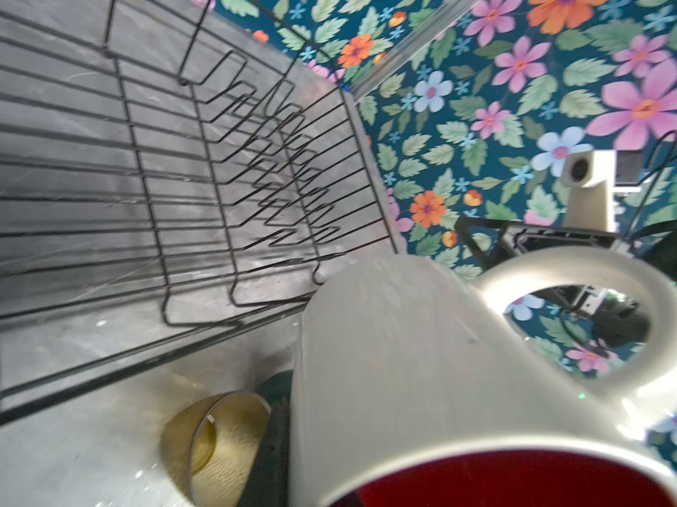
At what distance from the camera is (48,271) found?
18.8 cm

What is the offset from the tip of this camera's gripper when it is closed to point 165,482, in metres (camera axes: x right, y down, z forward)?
(-0.128, 0.123, 0.119)

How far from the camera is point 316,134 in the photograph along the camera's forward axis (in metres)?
0.57

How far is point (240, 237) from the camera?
1.121 ft

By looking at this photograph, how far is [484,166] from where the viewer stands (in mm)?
709

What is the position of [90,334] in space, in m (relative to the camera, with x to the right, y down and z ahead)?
(-0.196, 0.060, 0.199)

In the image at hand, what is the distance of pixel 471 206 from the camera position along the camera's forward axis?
0.73m

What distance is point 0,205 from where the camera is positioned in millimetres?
175

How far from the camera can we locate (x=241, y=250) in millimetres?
333

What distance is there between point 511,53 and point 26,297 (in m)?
0.87

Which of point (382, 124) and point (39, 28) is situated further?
point (382, 124)

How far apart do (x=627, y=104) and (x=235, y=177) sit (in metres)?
0.70

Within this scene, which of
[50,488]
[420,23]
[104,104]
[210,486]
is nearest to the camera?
[50,488]

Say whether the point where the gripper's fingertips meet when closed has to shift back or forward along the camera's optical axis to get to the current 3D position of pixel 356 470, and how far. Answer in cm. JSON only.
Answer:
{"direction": "back", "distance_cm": 3.7}

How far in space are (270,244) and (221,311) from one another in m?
0.11

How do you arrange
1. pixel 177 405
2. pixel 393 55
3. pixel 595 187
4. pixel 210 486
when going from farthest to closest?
pixel 393 55 > pixel 595 187 > pixel 177 405 > pixel 210 486

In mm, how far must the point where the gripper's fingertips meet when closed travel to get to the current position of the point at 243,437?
186

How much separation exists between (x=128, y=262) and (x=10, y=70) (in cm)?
17.3

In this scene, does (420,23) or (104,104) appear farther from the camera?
(420,23)

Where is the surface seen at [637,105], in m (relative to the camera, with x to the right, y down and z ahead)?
(0.519, -0.244, 0.579)

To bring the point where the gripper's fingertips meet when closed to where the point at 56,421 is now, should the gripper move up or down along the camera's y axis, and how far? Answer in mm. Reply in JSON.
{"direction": "down", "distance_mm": 58}

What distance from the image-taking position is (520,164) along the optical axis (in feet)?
2.21

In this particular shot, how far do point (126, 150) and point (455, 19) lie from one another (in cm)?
76.0

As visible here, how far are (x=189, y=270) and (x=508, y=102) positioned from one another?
728 mm

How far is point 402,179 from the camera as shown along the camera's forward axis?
81.4cm

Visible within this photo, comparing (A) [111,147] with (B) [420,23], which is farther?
(B) [420,23]

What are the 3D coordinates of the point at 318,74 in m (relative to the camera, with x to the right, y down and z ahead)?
(-0.052, -0.394, 0.670)
